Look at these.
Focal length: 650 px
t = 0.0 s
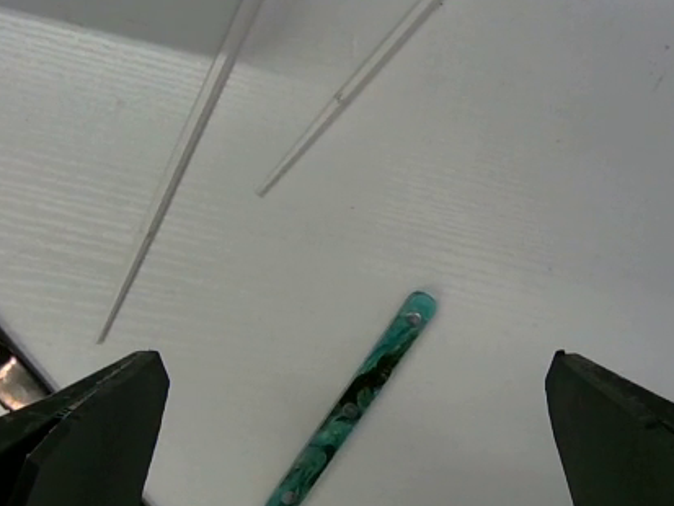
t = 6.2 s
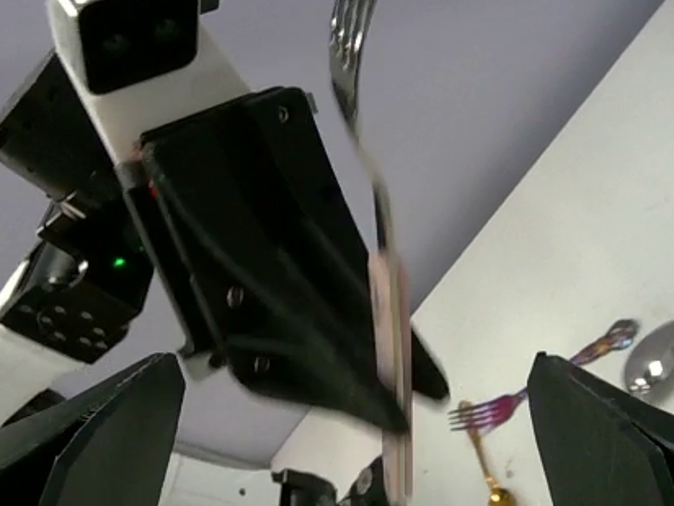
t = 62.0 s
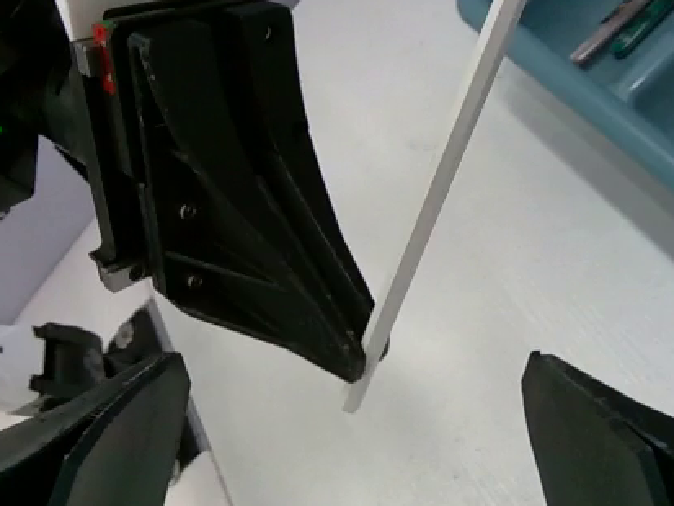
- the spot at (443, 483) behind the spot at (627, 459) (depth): 35.7 centimeters.
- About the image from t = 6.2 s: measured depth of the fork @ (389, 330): 19.6 centimeters.
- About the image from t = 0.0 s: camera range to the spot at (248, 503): 27.5 centimeters.
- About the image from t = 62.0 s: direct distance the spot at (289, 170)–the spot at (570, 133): 32.0 centimeters.
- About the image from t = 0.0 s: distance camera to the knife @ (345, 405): 26.6 centimeters.
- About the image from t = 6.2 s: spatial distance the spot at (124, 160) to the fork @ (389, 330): 11.3 centimeters.
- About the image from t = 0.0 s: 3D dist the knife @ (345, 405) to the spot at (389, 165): 10.1 centimeters.
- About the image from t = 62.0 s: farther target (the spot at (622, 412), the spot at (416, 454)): The spot at (416, 454).
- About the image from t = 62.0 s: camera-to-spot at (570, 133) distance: 46.9 centimeters.
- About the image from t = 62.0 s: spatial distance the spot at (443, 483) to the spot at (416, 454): 2.9 centimeters.
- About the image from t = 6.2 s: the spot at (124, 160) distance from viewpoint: 23.1 centimeters.
